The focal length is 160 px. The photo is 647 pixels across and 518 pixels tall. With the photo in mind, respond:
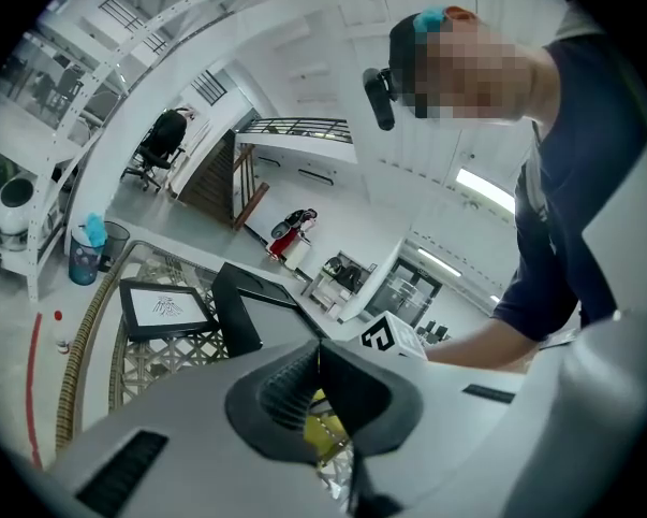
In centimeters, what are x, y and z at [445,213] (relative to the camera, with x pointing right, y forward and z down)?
(224.9, 253.3, -84.2)

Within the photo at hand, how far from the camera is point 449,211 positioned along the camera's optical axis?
7.958ft

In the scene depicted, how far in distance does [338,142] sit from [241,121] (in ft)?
18.46

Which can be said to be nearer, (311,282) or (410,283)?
(311,282)

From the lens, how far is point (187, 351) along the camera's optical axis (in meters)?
0.19

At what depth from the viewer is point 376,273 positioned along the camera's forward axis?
3.35 m

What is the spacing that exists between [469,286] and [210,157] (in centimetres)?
709.8

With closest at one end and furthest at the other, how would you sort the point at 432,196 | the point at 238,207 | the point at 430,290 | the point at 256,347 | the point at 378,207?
the point at 256,347
the point at 432,196
the point at 378,207
the point at 238,207
the point at 430,290

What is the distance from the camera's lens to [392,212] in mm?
3566

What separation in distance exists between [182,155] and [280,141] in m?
2.44

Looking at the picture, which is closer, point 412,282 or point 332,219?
point 332,219

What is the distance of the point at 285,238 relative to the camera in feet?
11.27

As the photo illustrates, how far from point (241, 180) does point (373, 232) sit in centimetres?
372.3

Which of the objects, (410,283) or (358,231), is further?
(410,283)

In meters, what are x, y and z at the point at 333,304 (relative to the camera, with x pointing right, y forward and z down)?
(0.201, 3.261, 0.942)

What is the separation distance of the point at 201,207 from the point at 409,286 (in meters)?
6.28

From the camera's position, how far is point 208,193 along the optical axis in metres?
2.87

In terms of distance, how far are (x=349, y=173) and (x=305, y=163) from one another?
1553 millimetres

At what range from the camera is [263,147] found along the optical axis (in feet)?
13.92

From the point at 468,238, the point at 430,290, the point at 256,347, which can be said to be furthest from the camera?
the point at 430,290

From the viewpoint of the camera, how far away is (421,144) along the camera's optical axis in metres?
1.72

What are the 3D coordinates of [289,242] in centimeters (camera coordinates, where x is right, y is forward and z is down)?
(-75.1, 348.4, -36.6)

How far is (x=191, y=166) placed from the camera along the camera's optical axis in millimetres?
2009
